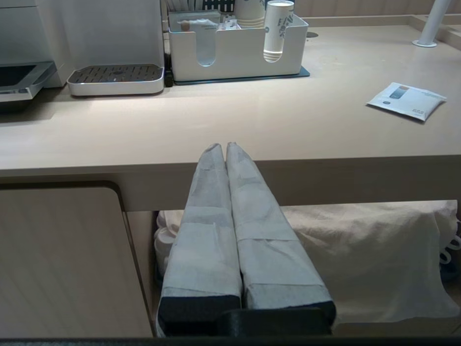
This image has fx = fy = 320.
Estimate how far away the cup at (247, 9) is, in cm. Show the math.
Physical span ≈ 6.4 cm
Endpoints: (234, 9), (264, 9)
Span in the image = 264 - 234 = 30 px
Distance from the camera = focal length · physical span / span in the image = 320 · 6.4 / 30 = 68.3 cm
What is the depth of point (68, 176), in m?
0.469
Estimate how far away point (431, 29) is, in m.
0.819
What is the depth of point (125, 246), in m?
0.566
